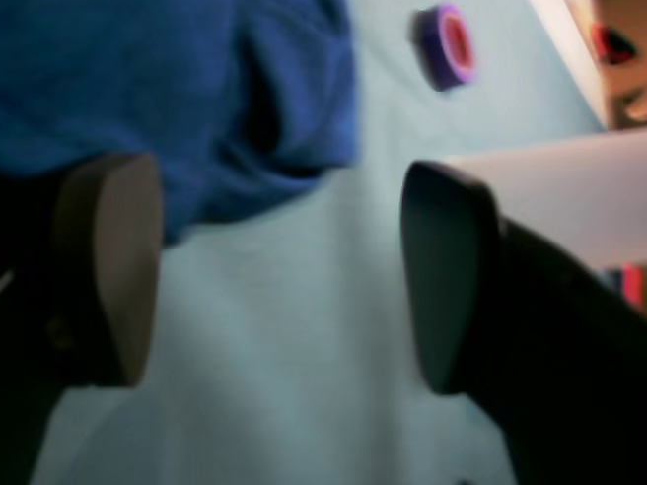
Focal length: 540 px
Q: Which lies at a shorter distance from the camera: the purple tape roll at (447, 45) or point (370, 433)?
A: point (370, 433)
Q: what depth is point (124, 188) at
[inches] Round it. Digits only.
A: 3
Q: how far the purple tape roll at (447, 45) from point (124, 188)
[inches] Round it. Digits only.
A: 11
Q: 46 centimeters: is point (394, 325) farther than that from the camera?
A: no
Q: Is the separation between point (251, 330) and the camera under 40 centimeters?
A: yes
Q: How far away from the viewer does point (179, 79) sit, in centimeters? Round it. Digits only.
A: 14
